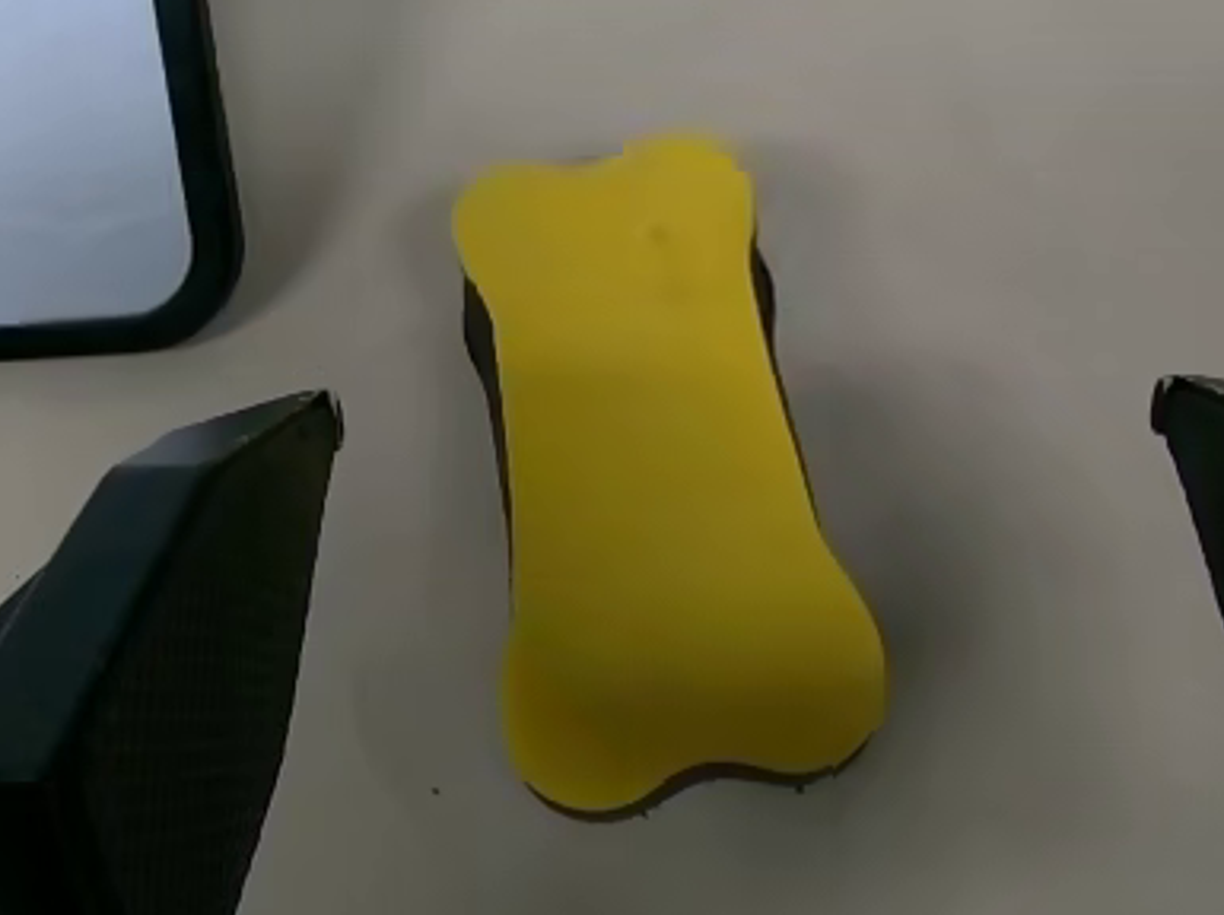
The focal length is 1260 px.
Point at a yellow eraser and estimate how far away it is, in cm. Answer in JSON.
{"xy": [697, 640], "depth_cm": 11.6}
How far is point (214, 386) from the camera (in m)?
0.14
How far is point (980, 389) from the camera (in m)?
0.14
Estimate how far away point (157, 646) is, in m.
0.07
